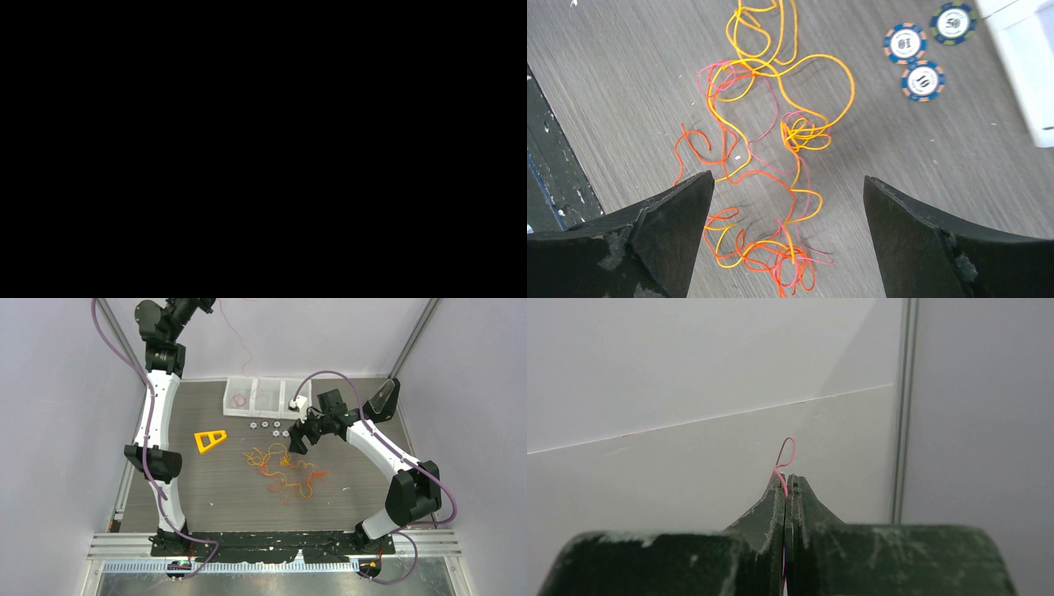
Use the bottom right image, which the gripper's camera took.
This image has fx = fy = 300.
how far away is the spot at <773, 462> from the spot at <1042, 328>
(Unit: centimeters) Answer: 62.2 centimeters.
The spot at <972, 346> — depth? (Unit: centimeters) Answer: 70.3 centimeters.
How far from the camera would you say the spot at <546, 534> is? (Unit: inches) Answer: 12.9 inches.
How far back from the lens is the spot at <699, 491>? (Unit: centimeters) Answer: 44.9 centimeters.
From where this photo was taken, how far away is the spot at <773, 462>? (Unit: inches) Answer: 21.4 inches.
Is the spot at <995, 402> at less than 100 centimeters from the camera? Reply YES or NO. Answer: YES.
